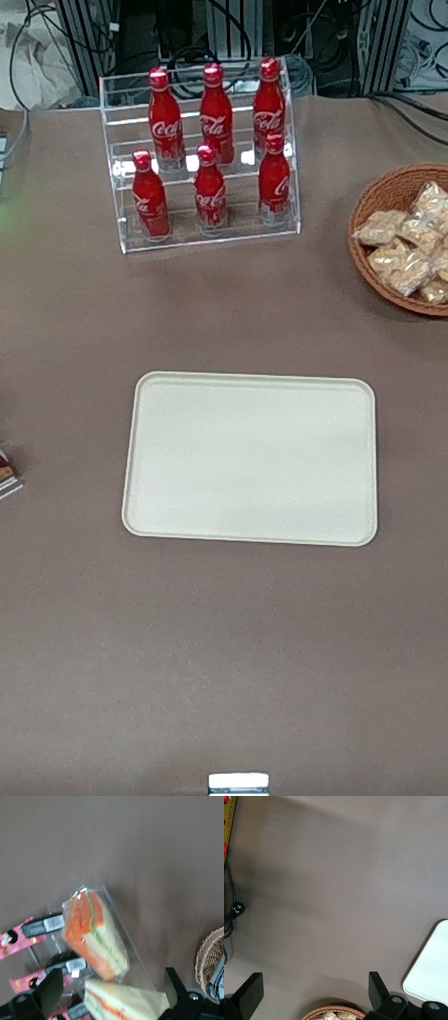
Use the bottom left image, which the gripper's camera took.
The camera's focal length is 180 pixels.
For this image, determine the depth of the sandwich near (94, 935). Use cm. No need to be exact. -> 20 cm
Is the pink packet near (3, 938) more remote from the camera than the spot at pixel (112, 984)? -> yes
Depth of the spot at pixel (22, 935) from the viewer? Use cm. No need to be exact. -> 39 cm
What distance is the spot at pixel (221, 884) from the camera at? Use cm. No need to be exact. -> 44 cm
